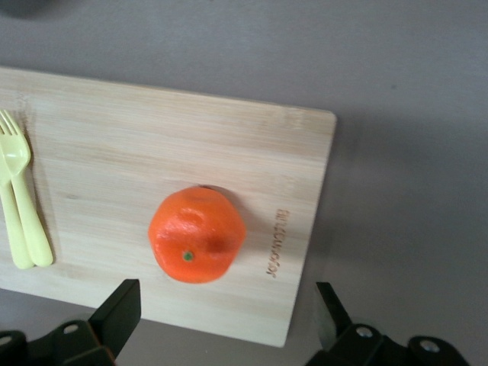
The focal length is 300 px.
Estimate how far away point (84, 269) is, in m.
0.306
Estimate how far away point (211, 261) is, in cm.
21.8
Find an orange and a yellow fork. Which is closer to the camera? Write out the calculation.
Orange: at (197, 235), depth ≈ 21.2 cm
Yellow fork: at (20, 198), depth ≈ 27.5 cm
Depths: 21.2 < 27.5
Closer: orange
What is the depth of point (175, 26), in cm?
22.6
